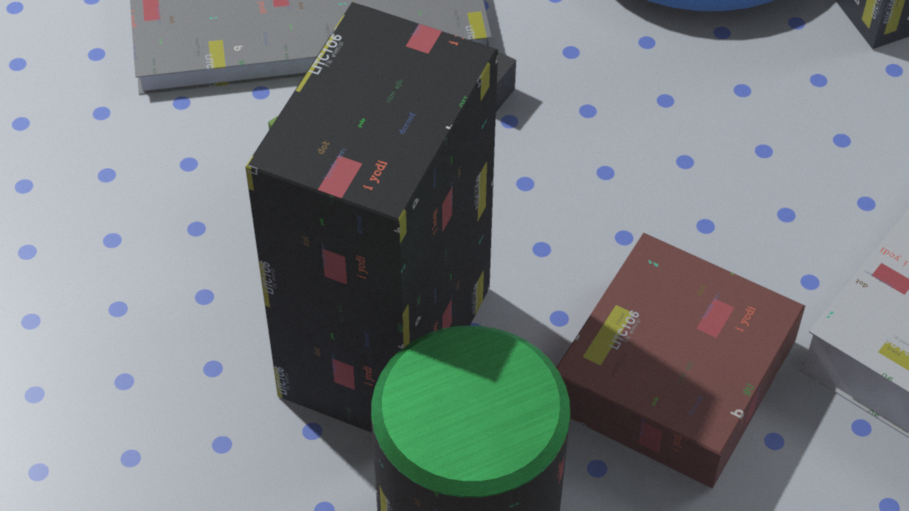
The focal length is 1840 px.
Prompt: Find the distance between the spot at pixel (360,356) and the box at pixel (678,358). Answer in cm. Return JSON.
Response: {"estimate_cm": 13.9}

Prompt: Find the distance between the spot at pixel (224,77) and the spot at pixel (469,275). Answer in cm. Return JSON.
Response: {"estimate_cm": 19.4}

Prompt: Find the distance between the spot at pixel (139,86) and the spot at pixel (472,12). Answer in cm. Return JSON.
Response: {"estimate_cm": 17.0}

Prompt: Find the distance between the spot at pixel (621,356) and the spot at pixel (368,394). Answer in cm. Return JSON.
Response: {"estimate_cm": 11.0}

